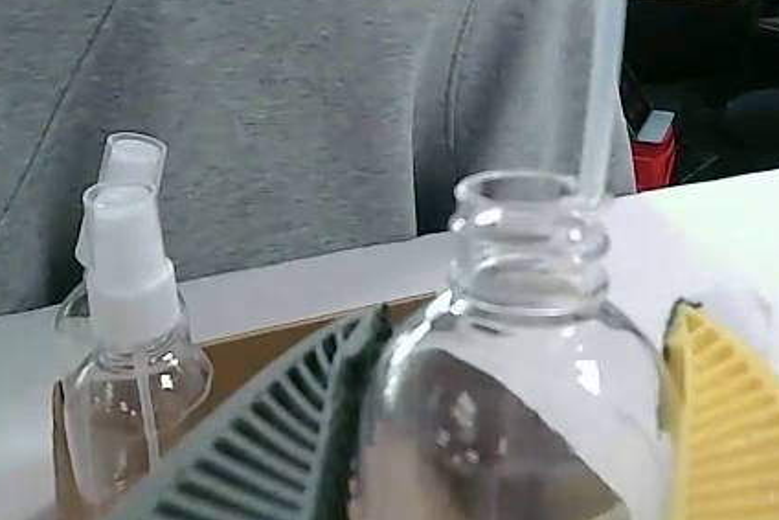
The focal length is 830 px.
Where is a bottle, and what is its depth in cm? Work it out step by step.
Location: (519, 416)
Edge pixels: (373, 384), (669, 384)
Size in the image = 669 − 373 = 296 px
True size ≈ 3.8 cm
Depth = focal length × true size ÷ size in the image = 830 × 3.8 ÷ 296 = 10.7 cm
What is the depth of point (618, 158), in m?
0.637
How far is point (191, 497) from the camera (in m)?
0.083
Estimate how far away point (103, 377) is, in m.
0.237
